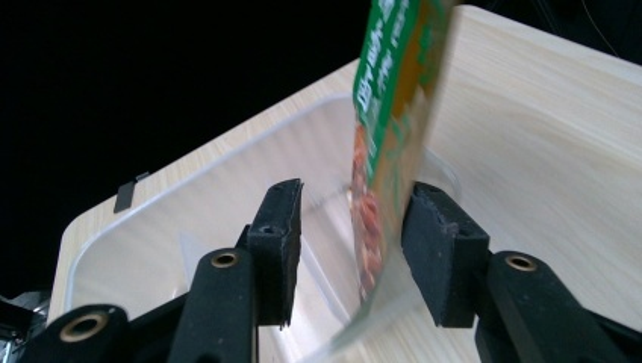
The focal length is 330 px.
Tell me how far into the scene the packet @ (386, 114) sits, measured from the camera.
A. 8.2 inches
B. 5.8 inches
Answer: B
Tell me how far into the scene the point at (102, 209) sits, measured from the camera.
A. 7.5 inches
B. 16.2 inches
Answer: B
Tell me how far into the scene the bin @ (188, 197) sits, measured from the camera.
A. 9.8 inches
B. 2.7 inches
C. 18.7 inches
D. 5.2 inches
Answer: A
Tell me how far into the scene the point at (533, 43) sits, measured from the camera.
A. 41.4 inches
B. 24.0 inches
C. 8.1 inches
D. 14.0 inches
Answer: D
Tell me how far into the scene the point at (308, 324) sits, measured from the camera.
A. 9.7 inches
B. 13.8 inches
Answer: A
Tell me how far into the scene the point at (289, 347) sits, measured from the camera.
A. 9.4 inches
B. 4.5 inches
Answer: A
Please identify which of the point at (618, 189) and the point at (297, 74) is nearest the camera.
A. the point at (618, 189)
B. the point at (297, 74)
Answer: A
